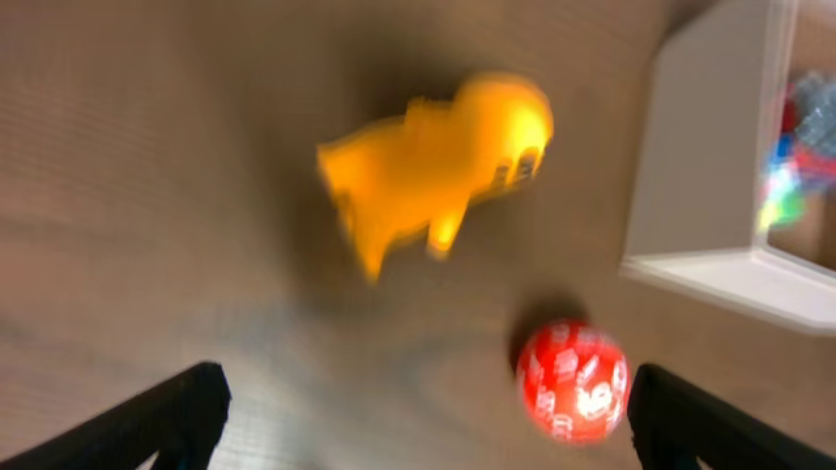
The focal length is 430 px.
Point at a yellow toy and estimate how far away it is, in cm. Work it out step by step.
Location: (448, 154)
Opposite edges: (342, 217), (551, 122)
Size in pixels = sqrt((551 - 342)**2 + (217 - 122)**2) = 230 px
True size ~ 12.8 cm
Depth = focal length * true size / size in pixels = 430 * 12.8 / 230 = 23.9 cm
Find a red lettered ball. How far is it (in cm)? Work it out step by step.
Location: (572, 376)
Opposite edges: (534, 421), (613, 342)
Size in pixels = sqrt((613 - 534)**2 + (421 - 342)**2) = 112 px
True size ~ 6.3 cm
Depth = focal length * true size / size in pixels = 430 * 6.3 / 112 = 24.2 cm
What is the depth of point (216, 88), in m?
0.259
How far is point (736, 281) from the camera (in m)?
0.270
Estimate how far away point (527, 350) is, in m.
0.252
